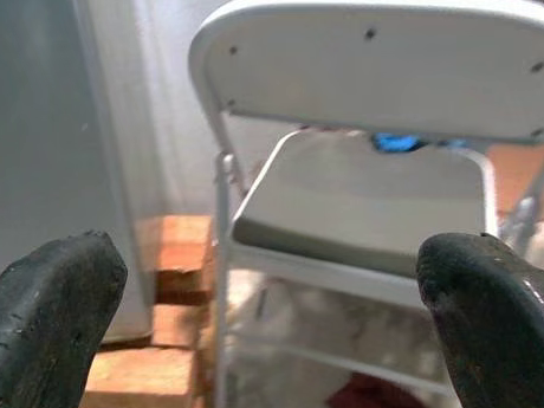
The spot at 186,1 sits 88.8 cm from the camera.
The spot at 354,105 sits deeper in the scene than the spot at 78,322, by 46.3 cm.
By my estimate, the spot at 209,350 is 89.0 cm from the camera.
The z-distance from the camera to the spot at 507,234 is 60.7 cm.
The Euclidean distance from the spot at 79,380 to the spot at 354,105 measures 49.8 cm.
The distance from the spot at 78,322 to the spot at 525,290 is 7.1 cm.
From the lens, the spot at 79,380 is about 8.0 cm away.
The spot at 525,290 lies at roughly 7.3 cm from the camera.
